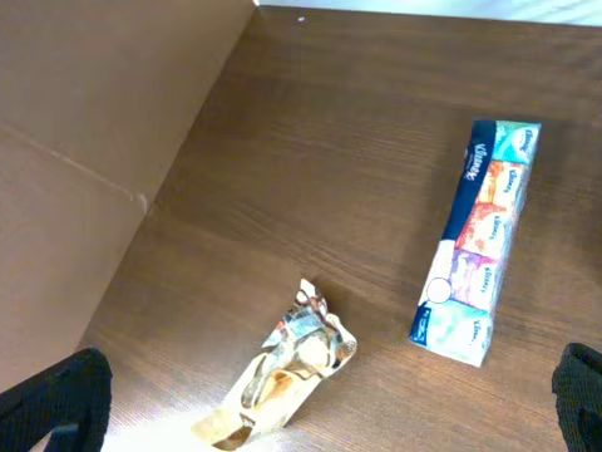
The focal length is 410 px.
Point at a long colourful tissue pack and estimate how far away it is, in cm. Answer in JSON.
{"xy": [453, 324], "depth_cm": 40.1}
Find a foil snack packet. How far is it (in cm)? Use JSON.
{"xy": [310, 345], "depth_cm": 44.9}
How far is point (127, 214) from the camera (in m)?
0.638
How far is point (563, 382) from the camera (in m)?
0.097
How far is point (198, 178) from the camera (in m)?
0.654
